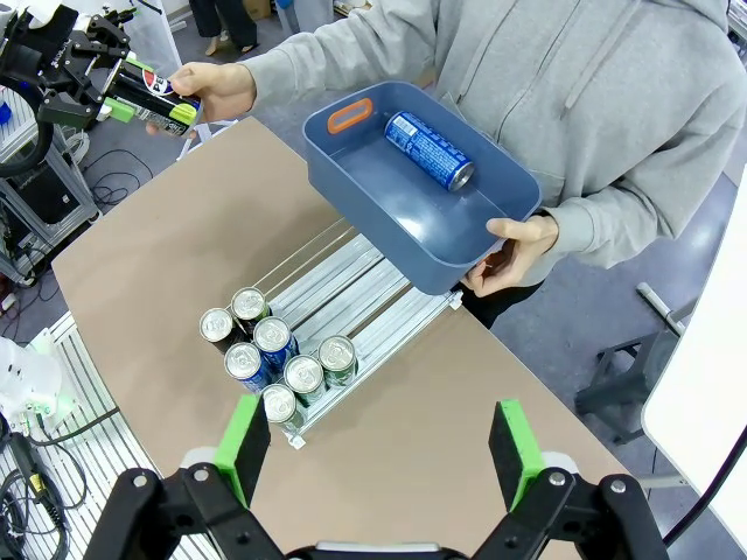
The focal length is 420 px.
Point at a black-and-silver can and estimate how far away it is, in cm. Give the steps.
Location: (305, 373)
Edges: (293, 389), (320, 366)
Span in the image = sqrt((320 - 293)**2 + (389 - 366)**2) = 35 px
True span ~ 4.7 cm
Distance from the camera = focal length * true span / span in the image = 420 * 4.7 / 35 = 56.4 cm
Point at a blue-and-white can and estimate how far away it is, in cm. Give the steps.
Location: (276, 341)
Edges: (263, 353), (293, 335)
Span in the image = sqrt((293 - 263)**2 + (353 - 335)**2) = 35 px
True span ~ 4.8 cm
Distance from the camera = focal length * true span / span in the image = 420 * 4.8 / 35 = 57.6 cm
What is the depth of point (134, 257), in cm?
76.5
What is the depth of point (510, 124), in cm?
52.6
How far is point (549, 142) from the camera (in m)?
0.51
